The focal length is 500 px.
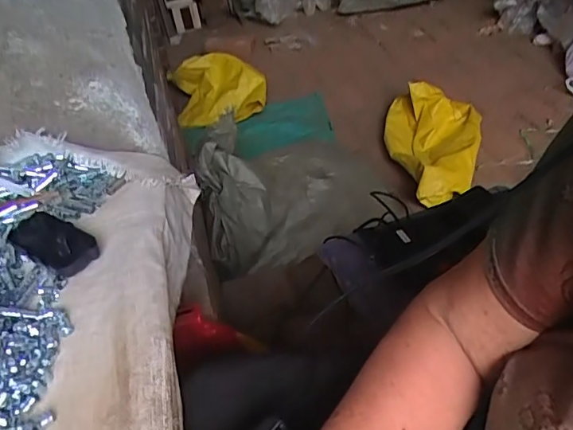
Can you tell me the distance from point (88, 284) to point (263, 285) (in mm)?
735

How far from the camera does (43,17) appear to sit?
55.6 centimetres

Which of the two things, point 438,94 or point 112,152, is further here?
point 438,94

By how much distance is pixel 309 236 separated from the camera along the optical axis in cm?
133.3

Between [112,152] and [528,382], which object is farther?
[112,152]

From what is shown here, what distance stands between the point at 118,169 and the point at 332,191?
858mm

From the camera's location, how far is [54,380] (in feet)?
1.440

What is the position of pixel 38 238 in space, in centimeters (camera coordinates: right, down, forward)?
(-27.0, 2.6, 54.1)

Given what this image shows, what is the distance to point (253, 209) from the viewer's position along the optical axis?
1230mm

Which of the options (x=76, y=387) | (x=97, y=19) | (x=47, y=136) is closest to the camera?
(x=76, y=387)

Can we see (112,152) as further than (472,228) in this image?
No

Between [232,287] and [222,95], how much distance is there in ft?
3.027

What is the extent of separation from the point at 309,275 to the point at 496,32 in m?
1.501

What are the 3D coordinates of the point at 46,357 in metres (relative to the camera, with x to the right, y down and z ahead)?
(-0.218, 0.129, 0.451)

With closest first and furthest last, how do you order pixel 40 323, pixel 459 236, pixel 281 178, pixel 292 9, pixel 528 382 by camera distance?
1. pixel 528 382
2. pixel 40 323
3. pixel 459 236
4. pixel 281 178
5. pixel 292 9

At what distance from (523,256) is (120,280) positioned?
1.227ft

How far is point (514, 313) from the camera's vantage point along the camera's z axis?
0.316 metres

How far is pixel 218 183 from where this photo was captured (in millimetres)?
1243

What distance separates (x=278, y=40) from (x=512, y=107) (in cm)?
101.9

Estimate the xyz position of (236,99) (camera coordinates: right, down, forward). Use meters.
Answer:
(-0.181, -0.421, 1.807)

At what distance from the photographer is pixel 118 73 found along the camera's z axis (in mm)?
614

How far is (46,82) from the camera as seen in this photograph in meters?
0.601

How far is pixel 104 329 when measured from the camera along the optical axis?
469 mm
